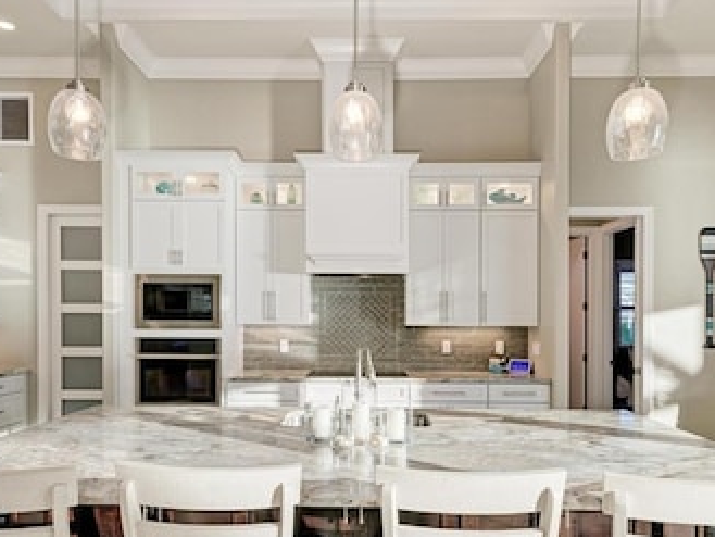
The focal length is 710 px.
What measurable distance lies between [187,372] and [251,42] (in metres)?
2.54

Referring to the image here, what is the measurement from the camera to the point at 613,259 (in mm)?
7080

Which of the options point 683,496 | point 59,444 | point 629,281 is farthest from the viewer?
point 629,281

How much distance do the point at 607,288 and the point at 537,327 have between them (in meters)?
2.03

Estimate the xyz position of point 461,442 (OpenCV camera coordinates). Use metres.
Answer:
(0.38, 0.64, 2.56)

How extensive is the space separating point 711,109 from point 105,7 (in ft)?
15.4

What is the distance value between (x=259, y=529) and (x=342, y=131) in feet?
5.75

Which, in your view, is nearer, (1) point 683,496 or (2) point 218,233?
(1) point 683,496

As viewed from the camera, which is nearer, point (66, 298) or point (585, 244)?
point (66, 298)

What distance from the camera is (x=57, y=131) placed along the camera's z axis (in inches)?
116

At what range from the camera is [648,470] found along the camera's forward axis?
212 cm

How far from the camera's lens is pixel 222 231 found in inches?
212

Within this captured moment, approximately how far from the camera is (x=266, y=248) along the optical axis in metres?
5.60

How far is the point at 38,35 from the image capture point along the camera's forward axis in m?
5.34

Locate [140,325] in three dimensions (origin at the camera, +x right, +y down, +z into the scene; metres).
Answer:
(-1.63, 0.43, 5.30)

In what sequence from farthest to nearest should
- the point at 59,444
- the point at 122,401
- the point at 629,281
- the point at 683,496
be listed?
the point at 629,281 > the point at 122,401 > the point at 59,444 > the point at 683,496

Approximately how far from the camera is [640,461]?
7.34 feet

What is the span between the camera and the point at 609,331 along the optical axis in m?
7.08

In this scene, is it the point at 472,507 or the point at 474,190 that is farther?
the point at 474,190

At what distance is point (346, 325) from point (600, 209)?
226cm

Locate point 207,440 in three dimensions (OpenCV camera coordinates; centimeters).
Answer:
(-55, 64, 259)

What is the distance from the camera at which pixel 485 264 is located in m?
5.59

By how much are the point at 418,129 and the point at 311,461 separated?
13.9 ft
